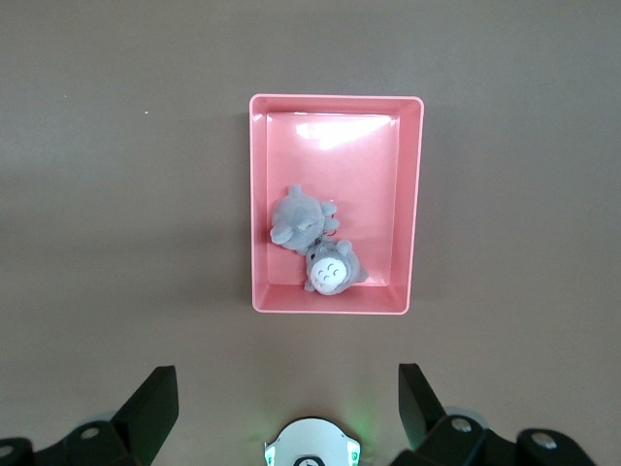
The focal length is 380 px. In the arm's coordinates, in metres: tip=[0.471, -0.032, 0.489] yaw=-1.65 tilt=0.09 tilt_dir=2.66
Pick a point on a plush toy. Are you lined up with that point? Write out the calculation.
Plush toy: pixel (301, 218)
Spot straight below the gripper: (312, 218)
Error right in the image ≈ -0.017 m
Error up in the image ≈ 0.001 m
Image right, in the arm's axes = (cos(yaw), sin(yaw)) = (cos(-1.65), sin(-1.65)) = (-0.079, -0.997)
Image up, in the arm's axes = (-sin(yaw), cos(yaw)) = (0.997, -0.079)
Move = error right · image right + error up · image up = -0.017 · (-0.079, -0.997) + 0.001 · (0.997, -0.079) = (0.002, 0.017) m
Target = tip + move = (0.471, -0.032) + (0.002, 0.017) = (0.473, -0.015) m
Distance to move = √(0.002² + 0.017²) = 0.017 m
Lined up (within 0.02 m)? 0.017 < 0.02, so yes
